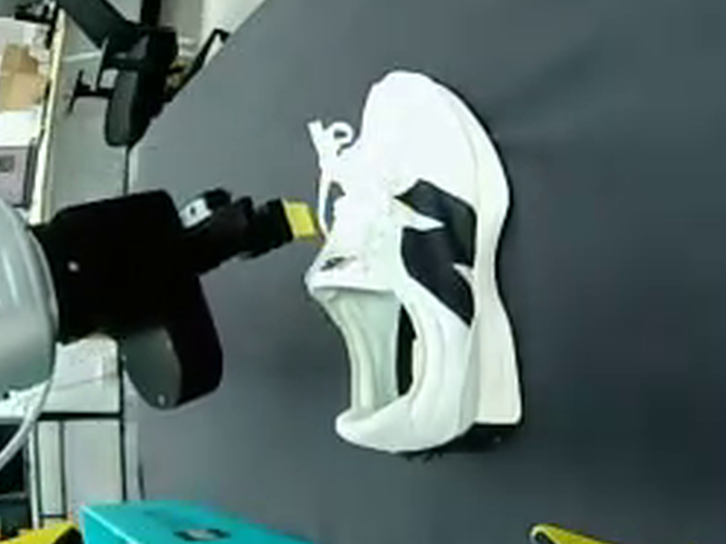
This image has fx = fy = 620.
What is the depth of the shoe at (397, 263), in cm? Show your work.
Actual size ≈ 12.9 cm
Edges: (311, 269), (495, 258)
Apparent size = √((495 − 311)² + (269 − 258)²) = 184 px
Distance = focal length × actual size ÷ apparent size = 620 × 12.9 ÷ 184 = 43.5 cm
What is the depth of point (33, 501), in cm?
258.2
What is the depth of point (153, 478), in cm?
102.2
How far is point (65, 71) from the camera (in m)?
3.081
